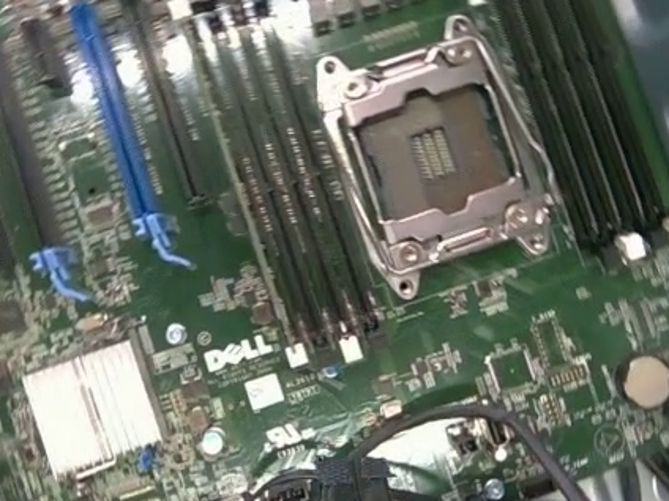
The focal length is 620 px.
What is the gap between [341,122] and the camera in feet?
0.82

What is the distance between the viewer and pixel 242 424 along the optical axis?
0.808 feet

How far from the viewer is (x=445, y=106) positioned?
252 millimetres

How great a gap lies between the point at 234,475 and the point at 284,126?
0.14 meters

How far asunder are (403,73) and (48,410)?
7.51 inches

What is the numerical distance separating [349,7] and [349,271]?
0.11 meters

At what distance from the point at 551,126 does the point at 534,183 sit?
0.079 ft

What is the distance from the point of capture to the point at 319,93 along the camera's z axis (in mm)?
251

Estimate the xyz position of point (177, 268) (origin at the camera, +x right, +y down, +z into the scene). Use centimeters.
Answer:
(-6.3, 0.7, 24.8)

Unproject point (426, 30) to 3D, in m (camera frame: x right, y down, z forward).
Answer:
(0.038, -0.090, 0.255)

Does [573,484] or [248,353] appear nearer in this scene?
[573,484]

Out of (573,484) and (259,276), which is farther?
(259,276)

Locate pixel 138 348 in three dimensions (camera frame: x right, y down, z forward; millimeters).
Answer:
(-78, 39, 244)

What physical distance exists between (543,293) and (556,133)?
0.214ft

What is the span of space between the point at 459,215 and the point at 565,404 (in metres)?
0.09

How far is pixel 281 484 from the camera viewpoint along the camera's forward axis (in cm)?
24.1

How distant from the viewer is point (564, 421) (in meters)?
0.25

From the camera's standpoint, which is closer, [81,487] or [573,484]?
[573,484]

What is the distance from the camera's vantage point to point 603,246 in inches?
9.60

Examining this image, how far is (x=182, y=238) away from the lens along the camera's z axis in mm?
249

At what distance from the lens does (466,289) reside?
0.25m
